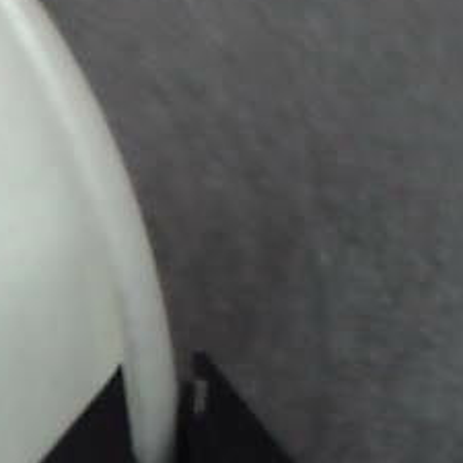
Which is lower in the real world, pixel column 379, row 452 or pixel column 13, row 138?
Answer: It's pixel column 379, row 452.
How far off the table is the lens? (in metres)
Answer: The camera is at 0.182 m.
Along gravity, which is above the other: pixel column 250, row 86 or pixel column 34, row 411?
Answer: Pixel column 34, row 411 is higher.
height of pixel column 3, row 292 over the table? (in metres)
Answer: Its height is 0.058 m.
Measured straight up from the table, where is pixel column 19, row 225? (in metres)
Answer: It's 0.061 m up.
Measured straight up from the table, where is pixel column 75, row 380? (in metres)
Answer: It's 0.062 m up.
